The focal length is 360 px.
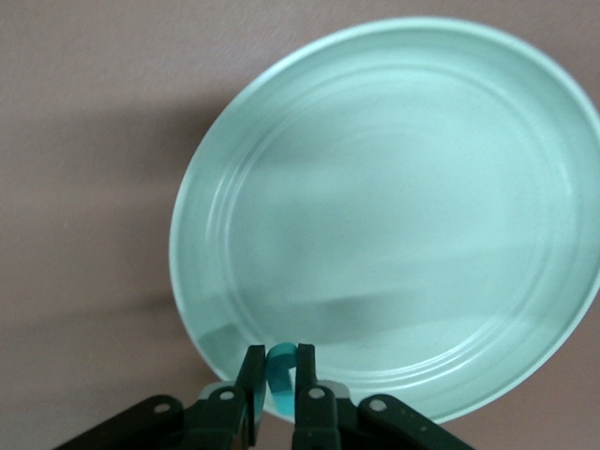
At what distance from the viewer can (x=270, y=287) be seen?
0.184 m

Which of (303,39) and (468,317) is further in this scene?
(468,317)

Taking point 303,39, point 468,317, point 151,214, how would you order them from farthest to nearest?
1. point 468,317
2. point 151,214
3. point 303,39

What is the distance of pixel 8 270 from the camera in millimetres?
175

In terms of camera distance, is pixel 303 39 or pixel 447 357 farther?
pixel 447 357

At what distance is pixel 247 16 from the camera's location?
14.4 centimetres

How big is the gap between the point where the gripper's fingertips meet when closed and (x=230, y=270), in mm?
50

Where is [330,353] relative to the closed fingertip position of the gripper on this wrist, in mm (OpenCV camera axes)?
(26, 7, 37)

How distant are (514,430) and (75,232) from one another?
0.292 m

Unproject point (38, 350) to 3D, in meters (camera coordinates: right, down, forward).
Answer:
(-0.141, 0.065, 0.193)

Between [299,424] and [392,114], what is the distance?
125mm

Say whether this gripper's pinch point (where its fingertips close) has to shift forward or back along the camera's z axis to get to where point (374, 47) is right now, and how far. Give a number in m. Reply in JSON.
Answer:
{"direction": "back", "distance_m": 0.027}

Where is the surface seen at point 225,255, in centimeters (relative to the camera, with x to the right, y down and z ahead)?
(-3.6, 1.2, 17.1)

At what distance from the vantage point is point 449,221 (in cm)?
17.9

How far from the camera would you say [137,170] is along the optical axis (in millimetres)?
163

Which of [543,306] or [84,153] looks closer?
[84,153]

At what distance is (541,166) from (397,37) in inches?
3.51

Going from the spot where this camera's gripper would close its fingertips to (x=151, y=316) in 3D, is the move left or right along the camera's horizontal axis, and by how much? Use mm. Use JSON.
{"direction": "left", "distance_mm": 69}

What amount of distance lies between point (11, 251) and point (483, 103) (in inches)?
8.86

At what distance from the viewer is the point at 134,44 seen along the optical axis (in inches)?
5.70

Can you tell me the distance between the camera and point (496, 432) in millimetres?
241

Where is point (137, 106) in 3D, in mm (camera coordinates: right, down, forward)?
(-70, -52, 153)

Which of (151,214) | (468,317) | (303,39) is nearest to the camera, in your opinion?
(303,39)

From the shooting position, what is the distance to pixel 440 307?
19.7 centimetres

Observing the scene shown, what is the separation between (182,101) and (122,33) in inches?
1.30

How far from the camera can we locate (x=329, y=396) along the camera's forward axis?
0.384 feet

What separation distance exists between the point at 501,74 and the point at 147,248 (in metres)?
0.173
